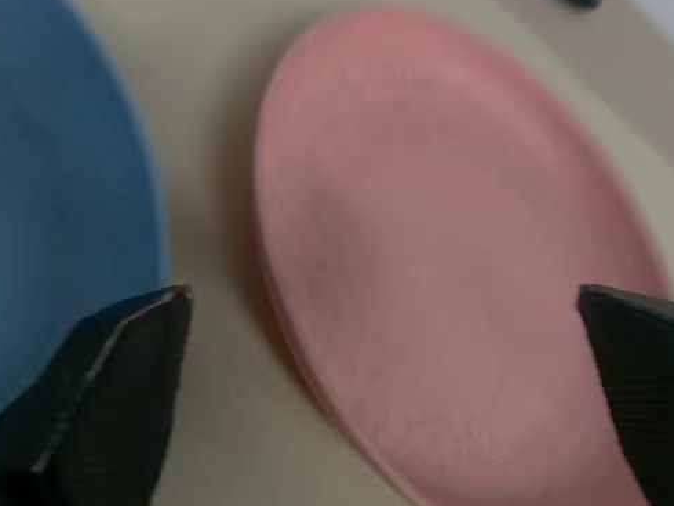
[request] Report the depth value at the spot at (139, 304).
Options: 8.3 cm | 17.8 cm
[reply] 8.3 cm
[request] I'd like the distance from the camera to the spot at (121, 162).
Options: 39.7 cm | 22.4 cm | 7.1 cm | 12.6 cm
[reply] 12.6 cm
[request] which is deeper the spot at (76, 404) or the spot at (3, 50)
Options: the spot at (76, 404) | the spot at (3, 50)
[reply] the spot at (3, 50)
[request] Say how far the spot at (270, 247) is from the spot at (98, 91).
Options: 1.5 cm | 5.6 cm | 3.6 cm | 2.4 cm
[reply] 5.6 cm
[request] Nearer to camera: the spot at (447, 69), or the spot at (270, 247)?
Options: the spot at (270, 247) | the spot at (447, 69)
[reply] the spot at (270, 247)
